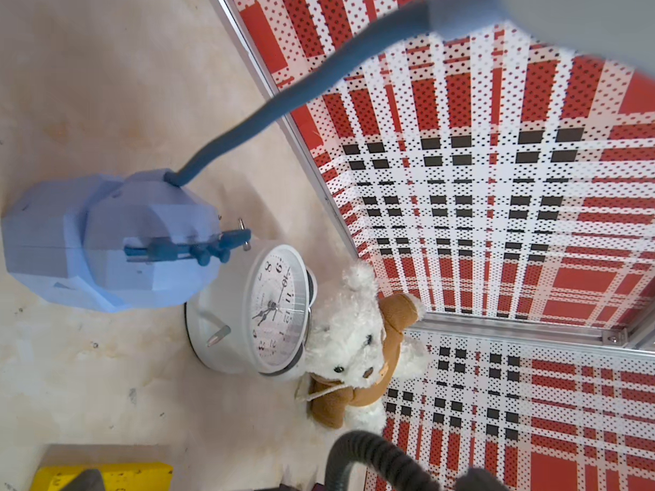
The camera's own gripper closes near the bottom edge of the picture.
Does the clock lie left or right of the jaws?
left
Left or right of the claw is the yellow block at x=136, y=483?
left
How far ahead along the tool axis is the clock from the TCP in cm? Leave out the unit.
15.6
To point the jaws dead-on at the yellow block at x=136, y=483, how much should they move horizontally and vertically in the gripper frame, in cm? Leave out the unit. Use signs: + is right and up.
(-8.9, -11.9)
